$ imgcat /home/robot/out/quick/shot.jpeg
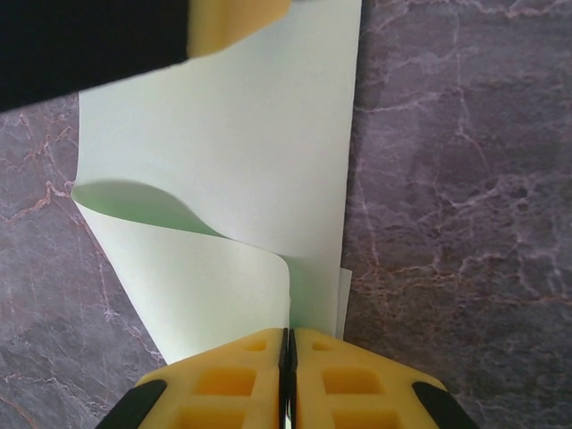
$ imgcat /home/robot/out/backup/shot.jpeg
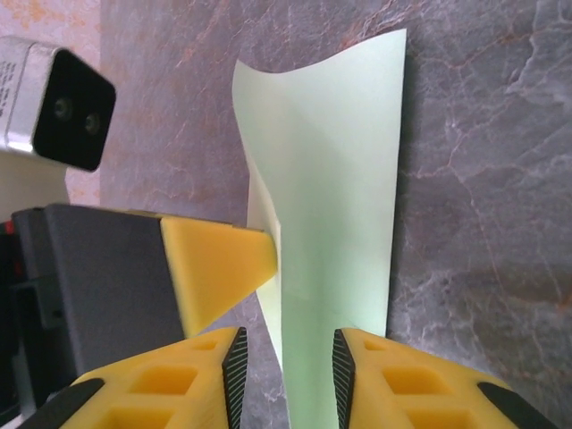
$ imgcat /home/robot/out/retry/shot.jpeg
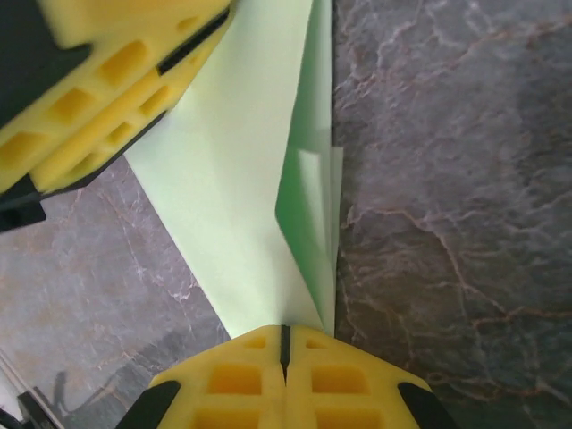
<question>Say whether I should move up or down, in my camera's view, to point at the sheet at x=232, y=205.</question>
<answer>up</answer>
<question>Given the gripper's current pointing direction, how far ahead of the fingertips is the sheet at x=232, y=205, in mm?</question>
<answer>17</answer>
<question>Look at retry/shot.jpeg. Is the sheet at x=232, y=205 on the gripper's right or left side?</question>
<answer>left</answer>
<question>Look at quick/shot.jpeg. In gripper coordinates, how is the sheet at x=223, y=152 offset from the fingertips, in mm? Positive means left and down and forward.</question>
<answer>[18, -46, 22]</answer>
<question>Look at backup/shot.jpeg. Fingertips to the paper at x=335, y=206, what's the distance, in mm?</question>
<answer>56</answer>
